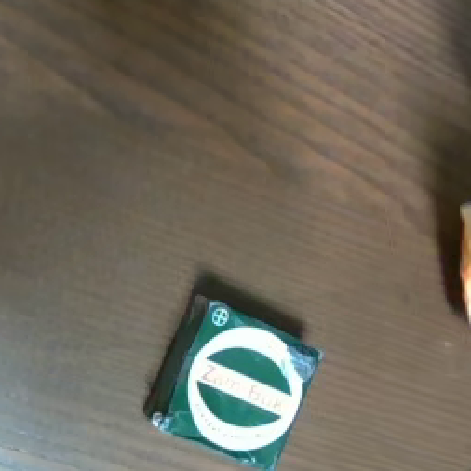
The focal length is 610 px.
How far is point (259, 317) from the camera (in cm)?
30.0
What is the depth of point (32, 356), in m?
0.27
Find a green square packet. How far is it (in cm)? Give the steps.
Position in the image: (241, 367)
Endpoints: (166, 355), (296, 410)
Span in pixels = √((296 - 166)² + (410 - 355)²) = 141 px
True span ≈ 6.5 cm
Depth = focal length · true span / span in pixels = 610 · 6.5 / 141 = 28.1 cm
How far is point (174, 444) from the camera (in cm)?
28.8
